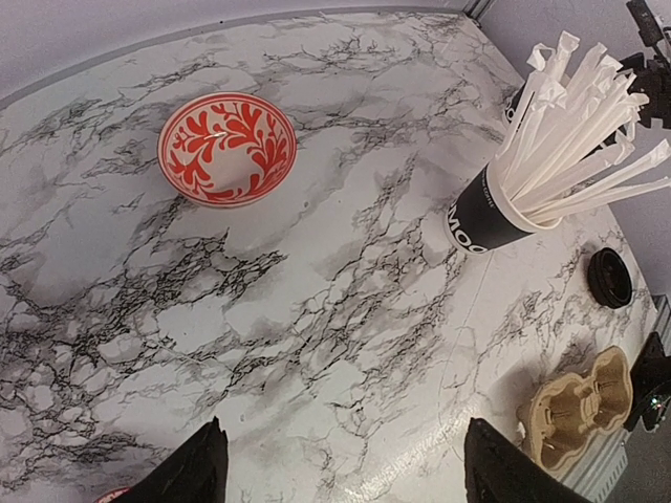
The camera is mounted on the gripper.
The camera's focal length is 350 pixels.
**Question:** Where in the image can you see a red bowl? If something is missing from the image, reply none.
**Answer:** (x=226, y=147)

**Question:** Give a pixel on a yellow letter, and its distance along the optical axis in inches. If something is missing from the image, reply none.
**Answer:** none

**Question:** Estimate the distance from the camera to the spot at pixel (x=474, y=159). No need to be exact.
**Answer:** about 17 inches

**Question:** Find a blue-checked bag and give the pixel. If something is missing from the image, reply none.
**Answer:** none

